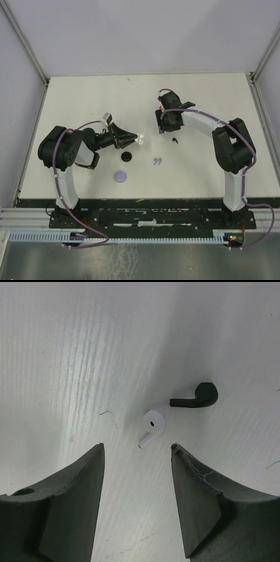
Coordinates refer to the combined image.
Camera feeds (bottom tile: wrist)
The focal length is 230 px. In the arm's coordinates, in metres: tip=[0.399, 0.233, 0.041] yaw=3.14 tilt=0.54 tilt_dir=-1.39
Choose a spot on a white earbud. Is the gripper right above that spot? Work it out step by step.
White earbud: at (152, 424)
Spot straight below the gripper: (141, 432)
Offset right in the image ≈ 0.008 m
Offset up in the image ≈ 0.009 m
Image right, in the arm's axes = (cos(yaw), sin(yaw)) = (cos(3.14), sin(3.14)) = (-1.000, 0.002)
Image up, in the arm's axes = (-sin(yaw), cos(yaw)) = (-0.002, -1.000)
Move = offset right × image right + offset up × image up = 0.008 × (-1.000, 0.002) + 0.009 × (-0.002, -1.000) = (-0.008, -0.009) m
Goal = tip + move = (0.399, 0.233) + (-0.008, -0.009) = (0.391, 0.224) m
Length of the move = √((-0.008)² + (-0.009)²) = 0.012 m
Lined up (within 0.02 m)? 0.012 < 0.02, so yes
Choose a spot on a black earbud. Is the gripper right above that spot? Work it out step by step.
Black earbud: at (198, 397)
Spot straight below the gripper: (141, 432)
Offset right in the image ≈ 0.039 m
Offset up in the image ≈ 0.030 m
Image right, in the arm's axes = (cos(yaw), sin(yaw)) = (cos(3.14), sin(3.14)) = (-1.000, 0.002)
Image up, in the arm's axes = (-sin(yaw), cos(yaw)) = (-0.002, -1.000)
Move = offset right × image right + offset up × image up = 0.039 × (-1.000, 0.002) + 0.030 × (-0.002, -1.000) = (-0.039, -0.030) m
Goal = tip + move = (0.399, 0.233) + (-0.039, -0.030) = (0.360, 0.203) m
Length of the move = √((-0.039)² + (-0.030)²) = 0.049 m
Lined up (within 0.02 m)? 0.049 ≥ 0.02, so no
